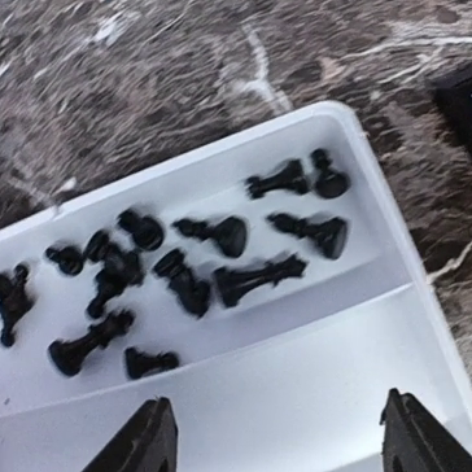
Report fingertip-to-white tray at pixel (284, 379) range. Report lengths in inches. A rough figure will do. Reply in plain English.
Around 4 inches, I'd say.
